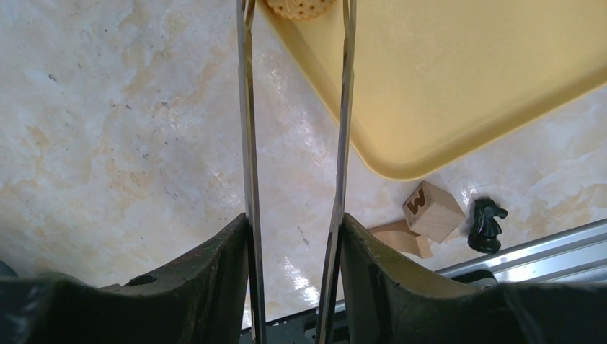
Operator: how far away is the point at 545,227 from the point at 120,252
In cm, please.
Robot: 39.3 centimeters.
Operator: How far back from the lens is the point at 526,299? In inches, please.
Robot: 1.3 inches.
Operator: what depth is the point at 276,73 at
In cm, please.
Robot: 21.5 centimeters.
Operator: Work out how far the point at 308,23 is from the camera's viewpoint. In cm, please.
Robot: 19.5 centimeters.
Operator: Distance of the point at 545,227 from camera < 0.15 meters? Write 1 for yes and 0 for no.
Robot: 0
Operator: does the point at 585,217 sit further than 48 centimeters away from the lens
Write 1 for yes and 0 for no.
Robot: 0
